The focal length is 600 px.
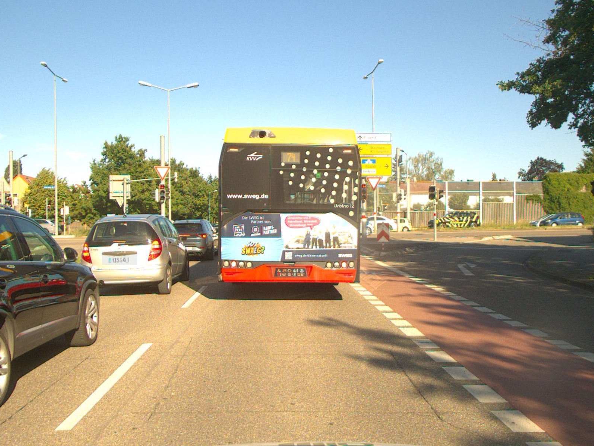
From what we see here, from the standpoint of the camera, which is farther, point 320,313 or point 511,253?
point 511,253

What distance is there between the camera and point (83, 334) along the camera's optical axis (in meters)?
7.10

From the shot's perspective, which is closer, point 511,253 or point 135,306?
point 135,306

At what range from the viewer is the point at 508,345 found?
7424 mm

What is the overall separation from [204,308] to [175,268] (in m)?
3.03

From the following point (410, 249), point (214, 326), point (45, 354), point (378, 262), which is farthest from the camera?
point (410, 249)

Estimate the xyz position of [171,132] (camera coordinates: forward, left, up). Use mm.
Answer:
(31036, 6517, 4456)

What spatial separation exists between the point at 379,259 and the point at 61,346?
625 inches

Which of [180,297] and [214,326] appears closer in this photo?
[214,326]

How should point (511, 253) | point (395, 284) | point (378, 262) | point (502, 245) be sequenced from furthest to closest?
point (502, 245) > point (511, 253) > point (378, 262) > point (395, 284)

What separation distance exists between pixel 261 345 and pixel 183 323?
73.2 inches

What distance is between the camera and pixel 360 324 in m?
8.82

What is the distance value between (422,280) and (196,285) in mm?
5550

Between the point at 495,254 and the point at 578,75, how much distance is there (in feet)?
35.6

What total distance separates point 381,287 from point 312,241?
337cm

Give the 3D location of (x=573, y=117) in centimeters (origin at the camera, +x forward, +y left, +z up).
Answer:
(1610, -740, 270)

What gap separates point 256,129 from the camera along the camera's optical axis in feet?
34.8

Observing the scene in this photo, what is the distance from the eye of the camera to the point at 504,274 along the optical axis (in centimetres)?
1679

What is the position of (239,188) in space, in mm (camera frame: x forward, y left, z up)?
(10561, 1020, 577)

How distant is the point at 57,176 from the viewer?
69751 mm

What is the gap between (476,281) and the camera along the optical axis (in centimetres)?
1479

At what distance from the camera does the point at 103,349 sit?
7127 millimetres

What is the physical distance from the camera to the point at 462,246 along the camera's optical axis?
28.8 metres
